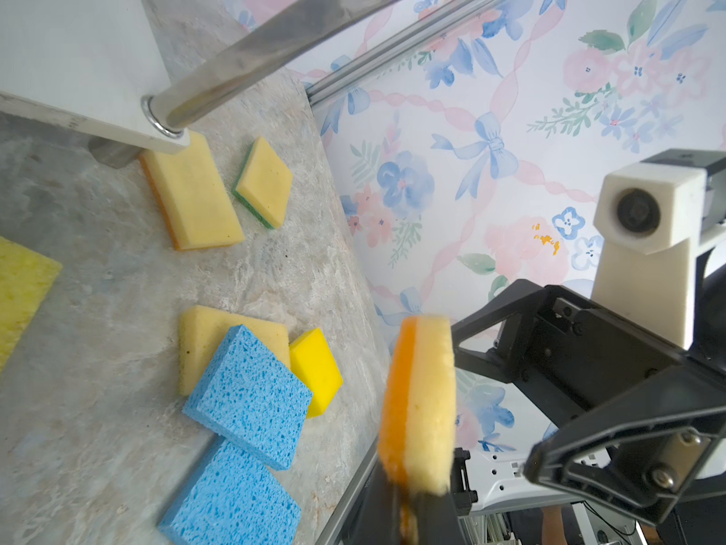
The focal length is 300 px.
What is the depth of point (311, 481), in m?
0.357
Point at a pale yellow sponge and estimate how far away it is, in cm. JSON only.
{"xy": [205, 324], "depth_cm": 26.9}
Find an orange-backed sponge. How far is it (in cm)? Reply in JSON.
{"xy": [184, 178], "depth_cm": 29.5}
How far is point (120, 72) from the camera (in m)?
0.215
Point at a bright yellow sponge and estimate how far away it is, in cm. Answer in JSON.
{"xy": [314, 368], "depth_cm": 38.1}
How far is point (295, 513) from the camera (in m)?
0.303
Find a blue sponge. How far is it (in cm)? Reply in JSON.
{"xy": [247, 400], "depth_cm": 26.8}
